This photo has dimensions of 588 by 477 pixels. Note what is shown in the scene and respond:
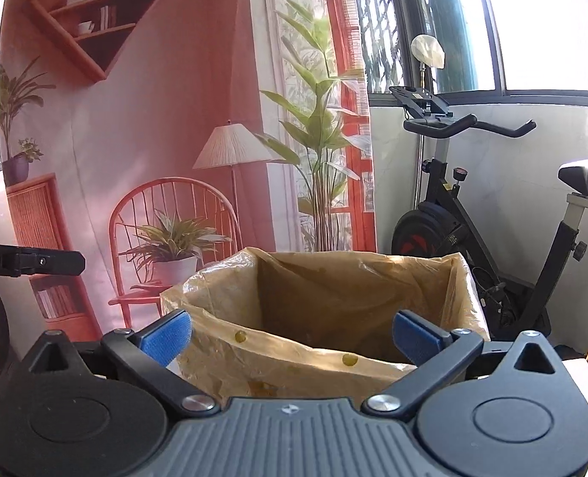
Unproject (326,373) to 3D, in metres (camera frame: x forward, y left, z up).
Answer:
(0.217, -0.024, -0.099)

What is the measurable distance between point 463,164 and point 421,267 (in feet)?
3.743

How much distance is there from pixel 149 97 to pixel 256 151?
1.170ft

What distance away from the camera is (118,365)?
72 mm

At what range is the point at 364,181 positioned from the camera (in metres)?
1.075

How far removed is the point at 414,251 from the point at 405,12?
4.337 feet

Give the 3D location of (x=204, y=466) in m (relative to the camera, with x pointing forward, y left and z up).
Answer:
(0.039, 0.014, -0.036)

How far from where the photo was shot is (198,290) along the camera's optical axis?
352mm

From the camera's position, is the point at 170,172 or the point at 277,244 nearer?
the point at 170,172

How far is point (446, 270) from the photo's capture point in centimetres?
34.7

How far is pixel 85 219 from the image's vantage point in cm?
78.1

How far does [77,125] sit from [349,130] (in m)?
0.856

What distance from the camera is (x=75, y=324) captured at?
2.727ft

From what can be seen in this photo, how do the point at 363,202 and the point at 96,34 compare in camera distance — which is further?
the point at 363,202

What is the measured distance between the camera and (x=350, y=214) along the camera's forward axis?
1089 millimetres

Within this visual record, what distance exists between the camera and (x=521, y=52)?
0.902 meters

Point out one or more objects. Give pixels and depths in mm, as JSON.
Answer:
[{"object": "exercise bike", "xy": [468, 225], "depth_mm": 1000}, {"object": "yellowish plastic bag", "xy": [276, 354], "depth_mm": 230}]

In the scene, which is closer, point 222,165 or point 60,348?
point 60,348
